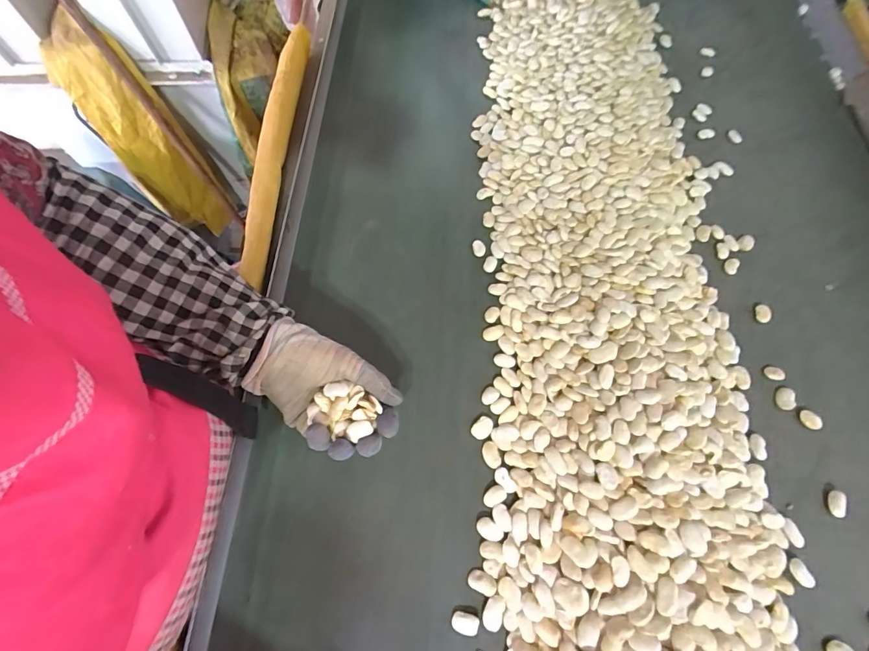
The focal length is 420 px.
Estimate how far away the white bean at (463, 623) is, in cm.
36.6
